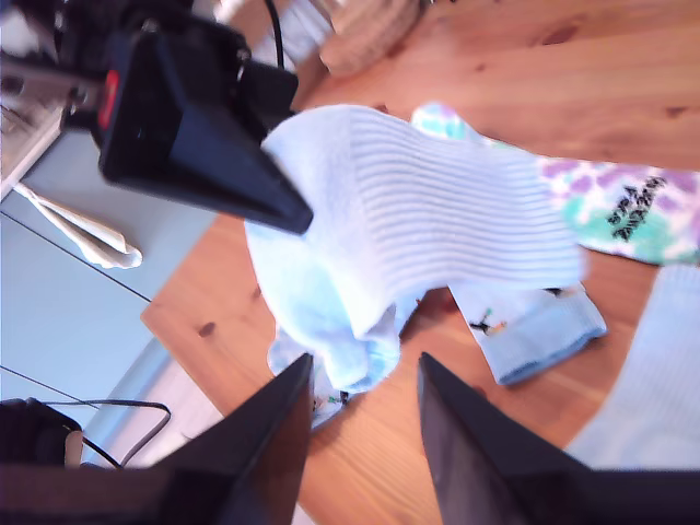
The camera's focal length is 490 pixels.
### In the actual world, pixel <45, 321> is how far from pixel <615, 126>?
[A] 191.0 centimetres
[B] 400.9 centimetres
A

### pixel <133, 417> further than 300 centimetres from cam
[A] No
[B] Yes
A

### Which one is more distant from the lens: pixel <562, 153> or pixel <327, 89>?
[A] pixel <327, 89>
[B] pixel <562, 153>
A

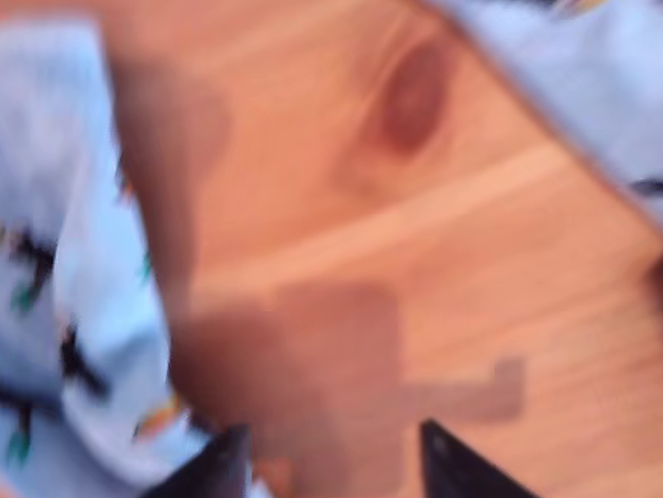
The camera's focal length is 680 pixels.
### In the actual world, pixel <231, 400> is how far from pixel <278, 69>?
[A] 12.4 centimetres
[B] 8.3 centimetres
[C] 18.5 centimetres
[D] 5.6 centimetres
B

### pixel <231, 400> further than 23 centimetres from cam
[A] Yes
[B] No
B

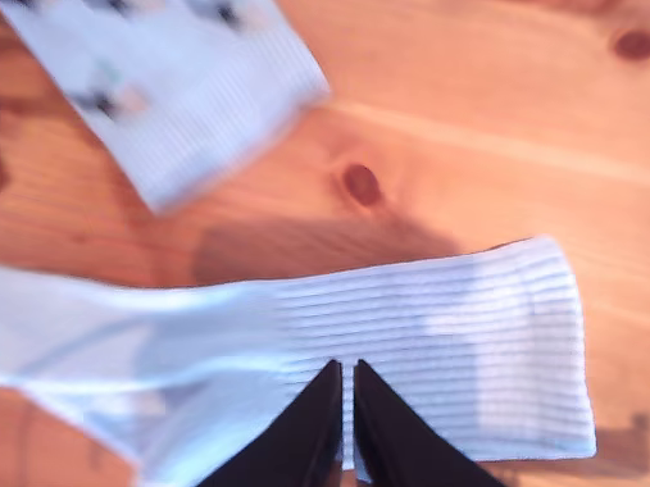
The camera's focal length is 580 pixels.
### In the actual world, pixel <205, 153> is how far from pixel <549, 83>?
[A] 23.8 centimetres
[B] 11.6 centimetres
B

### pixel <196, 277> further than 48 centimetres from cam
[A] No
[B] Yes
A

